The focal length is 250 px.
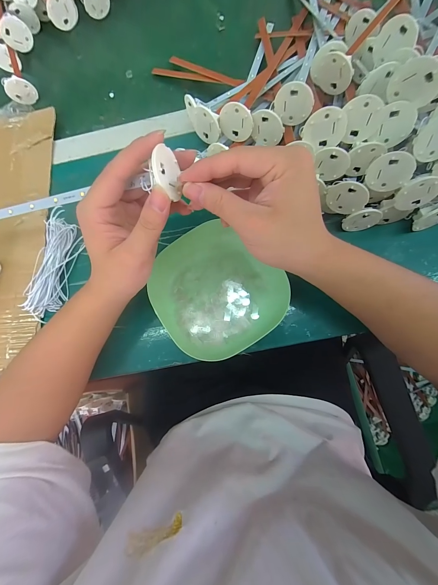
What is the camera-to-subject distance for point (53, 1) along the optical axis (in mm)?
353

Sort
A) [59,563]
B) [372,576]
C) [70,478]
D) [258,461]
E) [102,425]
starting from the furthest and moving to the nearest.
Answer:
[102,425], [258,461], [70,478], [59,563], [372,576]

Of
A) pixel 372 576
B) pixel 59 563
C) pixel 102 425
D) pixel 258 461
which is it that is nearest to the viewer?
pixel 372 576

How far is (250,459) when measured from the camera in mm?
335

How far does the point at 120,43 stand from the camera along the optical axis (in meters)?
0.406

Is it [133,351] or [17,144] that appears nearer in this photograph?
[133,351]

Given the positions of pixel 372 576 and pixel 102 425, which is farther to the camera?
pixel 102 425

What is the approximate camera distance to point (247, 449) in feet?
1.158

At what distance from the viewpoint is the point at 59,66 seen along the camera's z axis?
16.01 inches

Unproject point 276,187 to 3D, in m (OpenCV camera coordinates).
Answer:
(0.039, -0.070, 0.166)

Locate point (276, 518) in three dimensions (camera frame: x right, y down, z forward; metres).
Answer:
(0.054, 0.211, 0.231)

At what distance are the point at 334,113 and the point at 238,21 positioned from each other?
1.012 feet

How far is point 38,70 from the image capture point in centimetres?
41.3

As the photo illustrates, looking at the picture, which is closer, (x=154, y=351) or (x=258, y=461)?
(x=154, y=351)

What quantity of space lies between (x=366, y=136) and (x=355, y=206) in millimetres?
64

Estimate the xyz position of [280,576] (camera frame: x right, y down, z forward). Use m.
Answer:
(0.042, 0.196, 0.170)

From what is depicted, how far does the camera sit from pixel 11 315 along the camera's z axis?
316 mm

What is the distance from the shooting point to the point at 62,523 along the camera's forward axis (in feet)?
0.761

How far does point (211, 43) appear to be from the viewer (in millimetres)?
382

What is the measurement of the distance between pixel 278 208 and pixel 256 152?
0.127ft

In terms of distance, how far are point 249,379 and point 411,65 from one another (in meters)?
0.571

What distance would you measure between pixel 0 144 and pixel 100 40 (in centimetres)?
24.4

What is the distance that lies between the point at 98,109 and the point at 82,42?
15.3 centimetres
